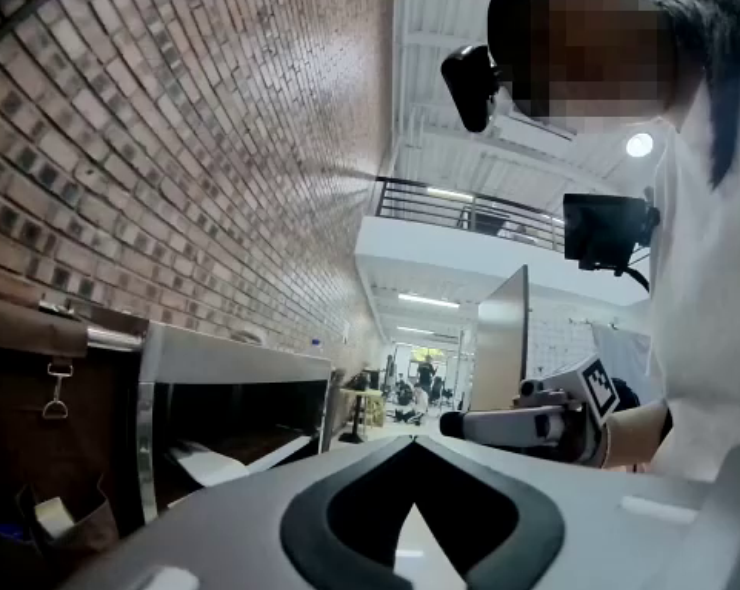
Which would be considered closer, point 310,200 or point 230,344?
point 230,344

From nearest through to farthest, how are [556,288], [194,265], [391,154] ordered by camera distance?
1. [194,265]
2. [556,288]
3. [391,154]

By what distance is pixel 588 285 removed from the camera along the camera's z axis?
8.178ft

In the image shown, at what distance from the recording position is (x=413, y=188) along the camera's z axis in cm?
353.8

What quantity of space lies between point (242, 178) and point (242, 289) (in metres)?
0.496

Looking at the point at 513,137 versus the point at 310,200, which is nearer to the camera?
the point at 310,200

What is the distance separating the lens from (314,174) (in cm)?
158.8

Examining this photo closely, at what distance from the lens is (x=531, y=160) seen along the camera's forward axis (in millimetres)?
3837

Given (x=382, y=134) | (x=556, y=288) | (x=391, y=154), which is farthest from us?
(x=391, y=154)

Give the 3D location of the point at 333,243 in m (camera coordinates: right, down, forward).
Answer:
(-0.349, -0.485, 2.197)

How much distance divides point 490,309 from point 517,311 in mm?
520

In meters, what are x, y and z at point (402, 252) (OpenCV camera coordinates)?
(0.397, -0.537, 2.896)

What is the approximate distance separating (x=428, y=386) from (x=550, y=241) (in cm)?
359.3

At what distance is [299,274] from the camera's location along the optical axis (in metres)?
1.638

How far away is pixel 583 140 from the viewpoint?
289.1 centimetres

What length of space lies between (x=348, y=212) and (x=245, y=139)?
1663 mm

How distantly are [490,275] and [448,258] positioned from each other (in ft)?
1.908

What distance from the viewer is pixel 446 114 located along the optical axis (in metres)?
3.637

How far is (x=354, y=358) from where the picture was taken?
3962 millimetres

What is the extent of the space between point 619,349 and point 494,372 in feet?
6.076

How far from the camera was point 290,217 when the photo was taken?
1.397 metres

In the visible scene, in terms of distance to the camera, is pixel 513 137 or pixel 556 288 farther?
pixel 513 137

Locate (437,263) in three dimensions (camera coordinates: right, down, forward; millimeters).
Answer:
(831, -405, 2805)
